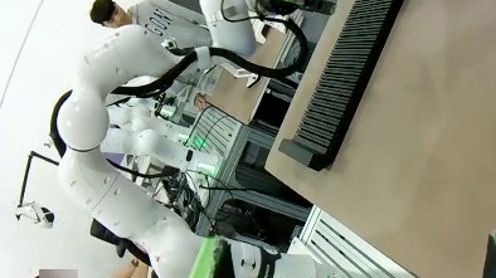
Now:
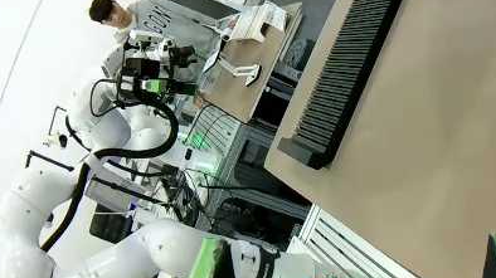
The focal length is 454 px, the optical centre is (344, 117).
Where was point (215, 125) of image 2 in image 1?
[216, 126]
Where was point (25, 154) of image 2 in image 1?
[26, 154]
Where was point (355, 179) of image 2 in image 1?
[356, 180]
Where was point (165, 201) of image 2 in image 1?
[166, 202]
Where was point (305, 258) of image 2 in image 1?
[306, 259]
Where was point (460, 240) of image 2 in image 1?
[460, 242]
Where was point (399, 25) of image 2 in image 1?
[400, 27]
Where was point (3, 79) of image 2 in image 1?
[3, 80]
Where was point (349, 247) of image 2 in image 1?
[349, 248]
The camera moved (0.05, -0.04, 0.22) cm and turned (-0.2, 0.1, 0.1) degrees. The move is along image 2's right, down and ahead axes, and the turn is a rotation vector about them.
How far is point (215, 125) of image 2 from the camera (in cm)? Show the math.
In image 1: (216, 126)
Lens distortion: small
Corrected for the turn = (216, 126) rotated by (0.2, -0.1, -0.1) degrees = (215, 125)
Parallax in x = 215 - 215 = 0 px, too small to triangulate
Depth ≈ 233.5 cm
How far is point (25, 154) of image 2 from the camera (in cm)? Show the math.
In image 1: (26, 154)
Lens distortion: too large to triangulate
Depth ≈ 436.6 cm
